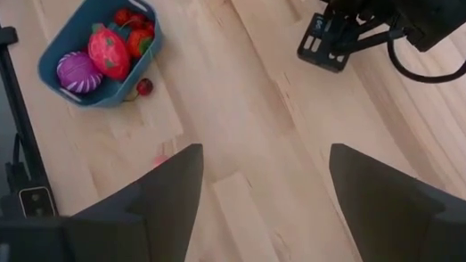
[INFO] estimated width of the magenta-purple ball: 4.7 centimetres
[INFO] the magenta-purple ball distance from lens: 37.0 centimetres
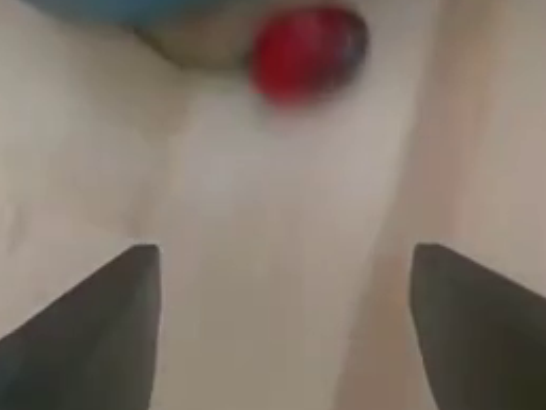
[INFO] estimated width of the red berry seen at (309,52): 2.2 centimetres
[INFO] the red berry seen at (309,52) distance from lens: 13.0 centimetres
